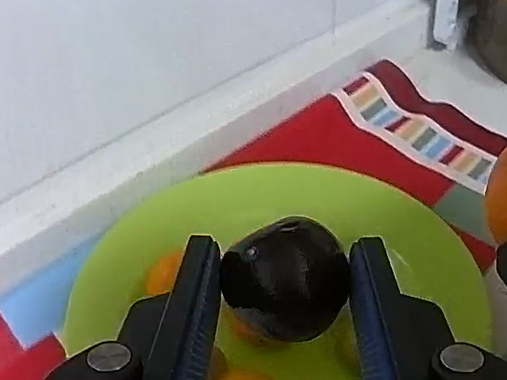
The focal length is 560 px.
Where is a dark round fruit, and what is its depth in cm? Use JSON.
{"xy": [288, 279], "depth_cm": 11.0}
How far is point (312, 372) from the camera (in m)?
0.25
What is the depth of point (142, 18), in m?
0.30
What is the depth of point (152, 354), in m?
0.08
